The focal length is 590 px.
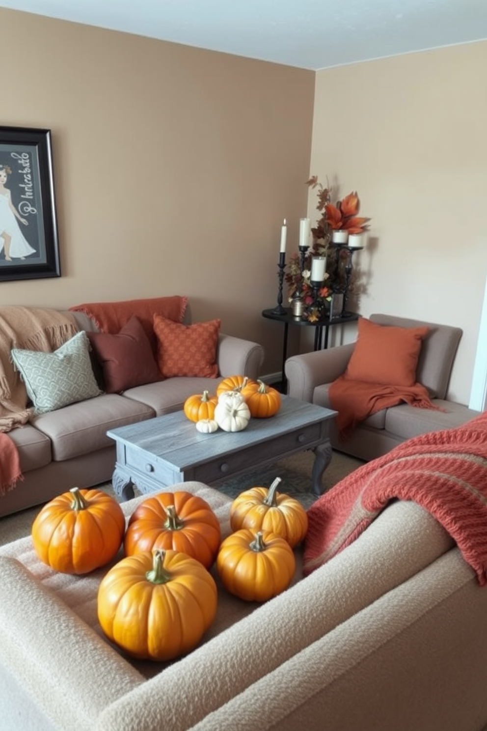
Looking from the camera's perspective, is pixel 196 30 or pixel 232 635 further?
pixel 196 30

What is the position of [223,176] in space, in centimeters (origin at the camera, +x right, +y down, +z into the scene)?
(-14, -132, 412)

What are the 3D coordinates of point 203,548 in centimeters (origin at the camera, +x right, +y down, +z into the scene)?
(-10, 46, 147)

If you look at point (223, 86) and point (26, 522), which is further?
point (223, 86)

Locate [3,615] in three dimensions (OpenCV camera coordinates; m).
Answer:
(-0.49, 0.51, 1.20)

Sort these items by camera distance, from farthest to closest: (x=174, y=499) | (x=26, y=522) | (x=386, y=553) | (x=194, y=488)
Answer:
(x=26, y=522) > (x=194, y=488) > (x=174, y=499) > (x=386, y=553)

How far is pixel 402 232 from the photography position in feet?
13.1

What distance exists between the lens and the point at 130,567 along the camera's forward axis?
1.28 metres

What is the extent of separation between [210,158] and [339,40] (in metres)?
1.09

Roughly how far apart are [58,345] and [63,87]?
1.43 meters

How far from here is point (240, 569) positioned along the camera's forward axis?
1.42 m

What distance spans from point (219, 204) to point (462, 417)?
217 cm

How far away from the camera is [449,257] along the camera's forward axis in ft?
12.4

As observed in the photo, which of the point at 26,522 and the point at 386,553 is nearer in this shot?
the point at 386,553

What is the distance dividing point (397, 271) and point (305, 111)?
1426 mm

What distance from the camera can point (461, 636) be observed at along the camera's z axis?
1.12 meters

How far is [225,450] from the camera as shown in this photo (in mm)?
2486

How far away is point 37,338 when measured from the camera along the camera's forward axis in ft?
10.5

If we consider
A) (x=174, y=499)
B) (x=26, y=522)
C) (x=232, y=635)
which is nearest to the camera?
(x=232, y=635)

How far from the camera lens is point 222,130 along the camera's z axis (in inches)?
158

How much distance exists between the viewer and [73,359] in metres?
3.13

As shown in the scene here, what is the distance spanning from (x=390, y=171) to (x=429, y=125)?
38 cm

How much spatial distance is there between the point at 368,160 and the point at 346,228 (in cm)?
48
